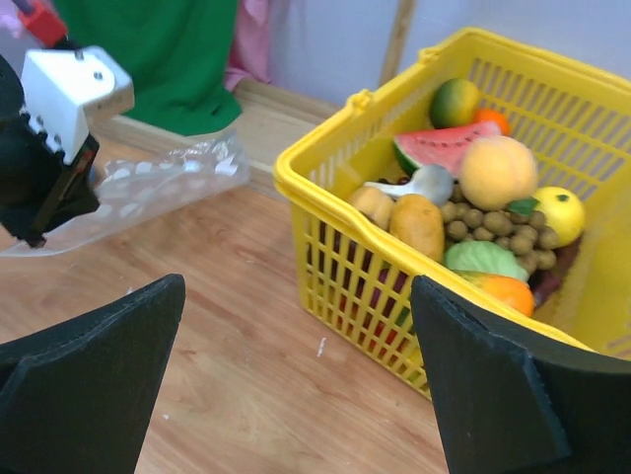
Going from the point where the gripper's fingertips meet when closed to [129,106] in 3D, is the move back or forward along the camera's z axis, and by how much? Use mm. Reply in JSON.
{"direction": "forward", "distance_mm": 130}

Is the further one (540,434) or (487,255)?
(487,255)

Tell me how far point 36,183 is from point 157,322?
22.2 centimetres

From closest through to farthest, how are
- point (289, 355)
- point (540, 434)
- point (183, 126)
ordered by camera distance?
point (540, 434) → point (289, 355) → point (183, 126)

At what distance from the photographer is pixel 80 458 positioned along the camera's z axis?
85 mm

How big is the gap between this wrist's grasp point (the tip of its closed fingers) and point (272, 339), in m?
0.340

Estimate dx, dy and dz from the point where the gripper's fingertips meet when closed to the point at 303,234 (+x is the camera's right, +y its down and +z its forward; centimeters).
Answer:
(-0.3, -2.0, 21.6)

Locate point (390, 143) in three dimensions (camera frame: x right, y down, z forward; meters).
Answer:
(0.100, -0.116, 0.492)

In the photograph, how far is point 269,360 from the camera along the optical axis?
451mm

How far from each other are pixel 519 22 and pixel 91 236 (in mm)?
666

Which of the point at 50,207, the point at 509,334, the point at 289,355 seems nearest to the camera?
the point at 509,334

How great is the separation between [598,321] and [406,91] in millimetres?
313

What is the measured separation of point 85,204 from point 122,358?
319 millimetres

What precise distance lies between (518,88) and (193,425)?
23.92 inches

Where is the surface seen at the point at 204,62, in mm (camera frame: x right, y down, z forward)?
(-187, -298, 661)

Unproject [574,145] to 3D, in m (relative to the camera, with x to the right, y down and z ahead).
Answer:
(0.375, -0.127, 0.544)

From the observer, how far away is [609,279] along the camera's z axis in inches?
15.26

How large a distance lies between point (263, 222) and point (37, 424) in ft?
1.705

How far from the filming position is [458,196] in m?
0.454

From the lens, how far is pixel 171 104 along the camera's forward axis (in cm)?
69.7

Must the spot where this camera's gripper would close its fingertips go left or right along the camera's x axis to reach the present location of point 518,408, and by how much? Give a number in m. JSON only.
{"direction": "right", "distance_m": 0.046}

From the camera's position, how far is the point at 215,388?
42.4cm

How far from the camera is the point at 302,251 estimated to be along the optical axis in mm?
390

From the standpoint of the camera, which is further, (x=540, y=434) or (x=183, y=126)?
(x=183, y=126)

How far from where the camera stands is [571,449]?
63 mm

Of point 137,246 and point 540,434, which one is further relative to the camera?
point 137,246

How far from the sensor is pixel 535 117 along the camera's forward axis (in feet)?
1.813
